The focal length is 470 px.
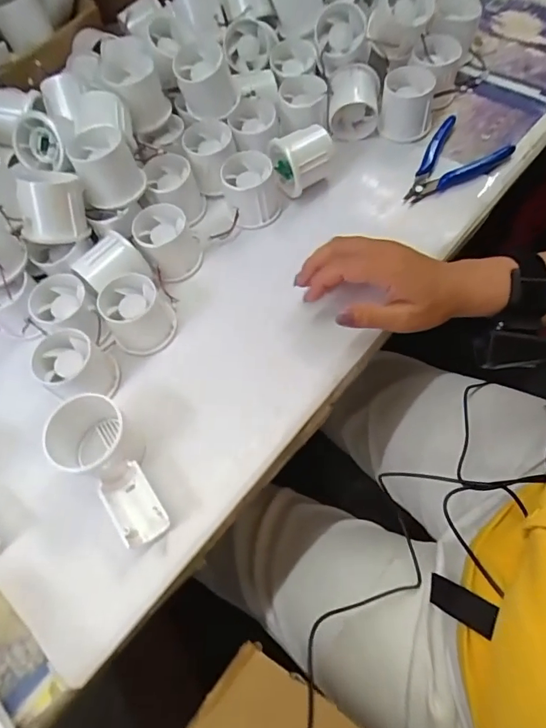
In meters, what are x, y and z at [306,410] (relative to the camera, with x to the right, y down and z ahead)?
(0.028, 0.039, 0.395)

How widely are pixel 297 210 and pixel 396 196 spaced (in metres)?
0.109

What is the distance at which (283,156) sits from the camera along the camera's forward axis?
0.466 metres

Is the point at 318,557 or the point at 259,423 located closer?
the point at 259,423

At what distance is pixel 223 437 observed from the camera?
0.396 metres

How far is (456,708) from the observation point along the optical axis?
381 millimetres

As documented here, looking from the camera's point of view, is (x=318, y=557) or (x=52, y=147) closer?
(x=52, y=147)

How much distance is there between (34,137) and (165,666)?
73.6cm

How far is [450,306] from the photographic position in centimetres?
38.0

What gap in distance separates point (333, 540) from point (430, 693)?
0.541 ft

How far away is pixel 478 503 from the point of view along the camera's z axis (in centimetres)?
47.0

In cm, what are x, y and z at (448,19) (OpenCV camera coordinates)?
(19.4, -38.0, 51.8)

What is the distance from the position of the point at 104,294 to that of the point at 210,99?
0.758 feet

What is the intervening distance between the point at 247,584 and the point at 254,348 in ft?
0.935

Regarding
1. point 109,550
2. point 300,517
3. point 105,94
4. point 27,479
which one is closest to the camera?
point 109,550

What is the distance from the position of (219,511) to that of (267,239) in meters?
0.267

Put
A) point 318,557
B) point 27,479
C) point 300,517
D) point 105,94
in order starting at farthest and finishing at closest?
point 300,517, point 318,557, point 105,94, point 27,479

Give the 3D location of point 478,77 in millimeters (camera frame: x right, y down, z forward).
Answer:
(234, -327, 536)

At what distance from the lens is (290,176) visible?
47.9 centimetres

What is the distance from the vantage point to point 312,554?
519 millimetres

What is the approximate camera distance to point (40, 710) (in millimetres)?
314

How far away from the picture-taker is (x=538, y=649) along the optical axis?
24.4cm

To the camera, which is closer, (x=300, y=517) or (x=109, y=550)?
(x=109, y=550)
